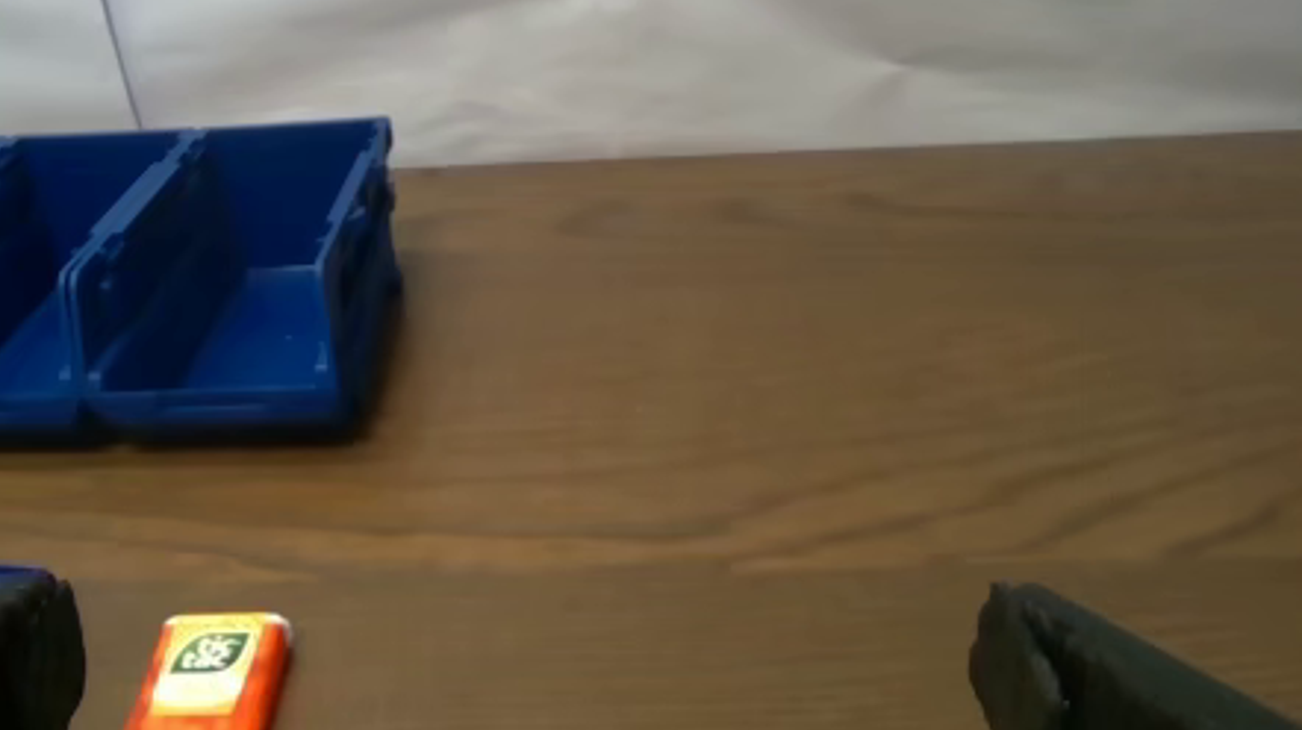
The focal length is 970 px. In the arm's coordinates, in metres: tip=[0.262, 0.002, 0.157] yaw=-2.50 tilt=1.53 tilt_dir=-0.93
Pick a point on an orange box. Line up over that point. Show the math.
Orange box: at (201, 702)
Spot straight below the gripper: below the picture
Offset right in the picture ≈ -0.106 m
Offset up in the picture ≈ 0.098 m
Picture right, in the arm's axes = (cos(yaw), sin(yaw)) = (cos(-2.50), sin(-2.50)) = (-0.801, -0.598)
Picture up, in the arm's axes = (-sin(yaw), cos(yaw)) = (0.598, -0.801)
Move = offset right * picture right + offset up * picture up = -0.106 * (-0.801, -0.598) + 0.098 * (0.598, -0.801) = (0.144, -0.015) m
Target = tip + move = (0.262, 0.002) + (0.144, -0.015) = (0.406, -0.013) m
Distance to move = sqrt(0.144^2 + (-0.015)^2) = 0.145 m
Lined up to begin with (within 0.02 m)? 0.145 >= 0.02, so no
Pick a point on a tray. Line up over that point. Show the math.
Tray: at (10, 284)
Spot straight below the gripper: below the picture
Offset right in the picture ≈ -0.272 m
Offset up in the picture ≈ 0.326 m
Picture right, in the arm's axes = (cos(yaw), sin(yaw)) = (cos(-2.50), sin(-2.50)) = (-0.801, -0.598)
Picture up, in the arm's axes = (-sin(yaw), cos(yaw)) = (0.598, -0.801)
Move = offset right * picture right + offset up * picture up = -0.272 * (-0.801, -0.598) + 0.326 * (0.598, -0.801) = (0.413, -0.098) m
Target = tip + move = (0.262, 0.002) + (0.413, -0.098) = (0.675, -0.096) m
Distance to move = sqrt(0.413^2 + (-0.098)^2) = 0.424 m
Lined up to begin with (within 0.02 m)? 0.424 >= 0.02, so no
